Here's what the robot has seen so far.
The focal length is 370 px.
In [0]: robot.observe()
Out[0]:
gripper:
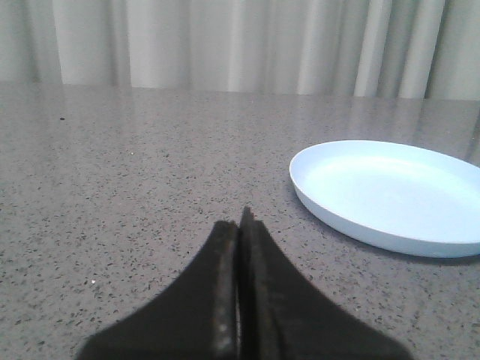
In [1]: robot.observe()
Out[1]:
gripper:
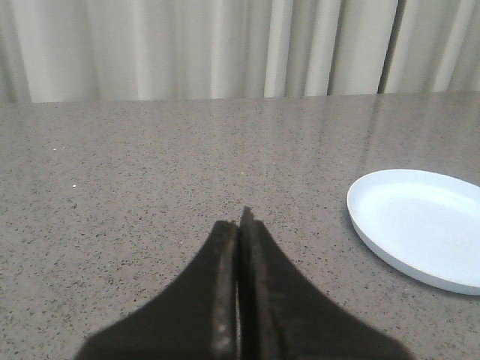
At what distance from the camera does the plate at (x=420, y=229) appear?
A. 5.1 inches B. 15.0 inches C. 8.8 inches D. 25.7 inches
B. 15.0 inches
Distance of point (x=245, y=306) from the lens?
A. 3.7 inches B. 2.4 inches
A. 3.7 inches
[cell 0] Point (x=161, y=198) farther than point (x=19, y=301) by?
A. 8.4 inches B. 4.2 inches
B. 4.2 inches
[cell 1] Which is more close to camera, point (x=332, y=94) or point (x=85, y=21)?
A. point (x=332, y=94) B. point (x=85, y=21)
B. point (x=85, y=21)
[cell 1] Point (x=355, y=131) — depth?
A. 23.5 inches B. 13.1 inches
A. 23.5 inches
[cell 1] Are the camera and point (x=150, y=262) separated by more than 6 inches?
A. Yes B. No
A. Yes
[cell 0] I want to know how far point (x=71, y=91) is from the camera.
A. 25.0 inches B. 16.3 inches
A. 25.0 inches
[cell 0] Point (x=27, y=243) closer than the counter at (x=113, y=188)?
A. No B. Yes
B. Yes
